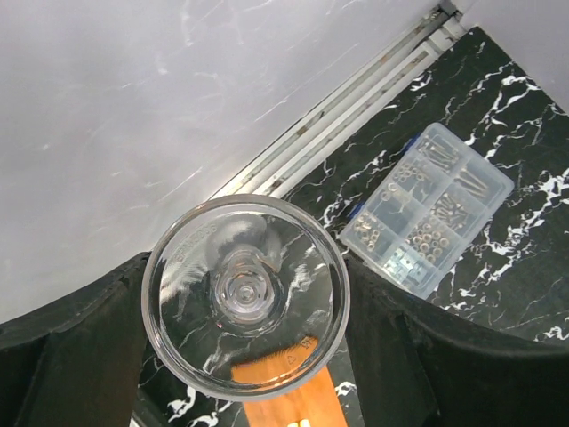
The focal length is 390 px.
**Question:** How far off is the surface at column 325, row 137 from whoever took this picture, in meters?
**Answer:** 0.568 meters

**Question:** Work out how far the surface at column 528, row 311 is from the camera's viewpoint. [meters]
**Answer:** 0.547 meters

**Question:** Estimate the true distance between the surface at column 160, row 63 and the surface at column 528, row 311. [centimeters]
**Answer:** 57.1 centimeters

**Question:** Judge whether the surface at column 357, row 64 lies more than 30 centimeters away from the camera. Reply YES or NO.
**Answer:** YES

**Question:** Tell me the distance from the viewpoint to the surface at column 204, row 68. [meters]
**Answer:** 0.229 meters

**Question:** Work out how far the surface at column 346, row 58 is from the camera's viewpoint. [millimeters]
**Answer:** 476 millimeters

